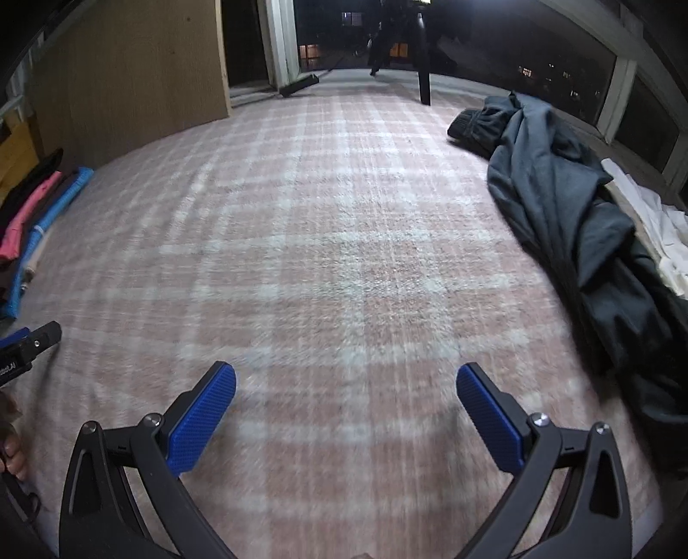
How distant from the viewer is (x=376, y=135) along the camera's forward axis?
0.260m

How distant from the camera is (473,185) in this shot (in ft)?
0.680

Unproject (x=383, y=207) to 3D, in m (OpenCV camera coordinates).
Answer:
(0.029, -0.059, 0.188)

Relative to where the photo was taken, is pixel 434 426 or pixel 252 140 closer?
pixel 434 426

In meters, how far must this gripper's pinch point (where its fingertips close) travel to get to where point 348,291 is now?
0.039

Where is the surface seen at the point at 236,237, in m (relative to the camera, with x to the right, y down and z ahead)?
(-0.077, -0.036, 0.176)

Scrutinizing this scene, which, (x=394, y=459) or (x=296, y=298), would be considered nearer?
(x=394, y=459)

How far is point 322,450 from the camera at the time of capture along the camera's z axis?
103mm

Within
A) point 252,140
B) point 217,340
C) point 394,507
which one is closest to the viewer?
point 394,507

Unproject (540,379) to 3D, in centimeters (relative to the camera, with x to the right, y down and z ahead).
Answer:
(11.1, 5.2, 11.2)

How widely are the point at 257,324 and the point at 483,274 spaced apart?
0.140 metres

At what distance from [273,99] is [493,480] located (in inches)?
21.37

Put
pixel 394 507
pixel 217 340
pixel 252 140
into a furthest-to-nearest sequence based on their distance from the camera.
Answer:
1. pixel 252 140
2. pixel 217 340
3. pixel 394 507

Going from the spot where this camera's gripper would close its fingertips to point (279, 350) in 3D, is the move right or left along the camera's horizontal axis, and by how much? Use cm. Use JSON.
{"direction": "left", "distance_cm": 3.4}

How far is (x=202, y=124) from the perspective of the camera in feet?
1.037

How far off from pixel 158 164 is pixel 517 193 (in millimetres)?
416

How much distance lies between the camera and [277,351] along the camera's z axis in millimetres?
130

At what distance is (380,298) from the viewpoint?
0.478 feet

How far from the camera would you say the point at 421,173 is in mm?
215

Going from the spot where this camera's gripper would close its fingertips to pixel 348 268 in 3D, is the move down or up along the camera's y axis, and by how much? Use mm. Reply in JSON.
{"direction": "up", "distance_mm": 48}

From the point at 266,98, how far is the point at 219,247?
1.232 feet

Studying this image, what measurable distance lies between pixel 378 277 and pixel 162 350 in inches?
5.42

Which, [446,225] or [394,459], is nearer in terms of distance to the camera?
[394,459]

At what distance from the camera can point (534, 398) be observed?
107 millimetres

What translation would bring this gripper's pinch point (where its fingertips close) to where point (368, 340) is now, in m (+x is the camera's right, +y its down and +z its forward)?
(0.011, -0.010, 0.003)

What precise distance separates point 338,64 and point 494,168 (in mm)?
382

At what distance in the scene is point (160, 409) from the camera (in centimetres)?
10.9
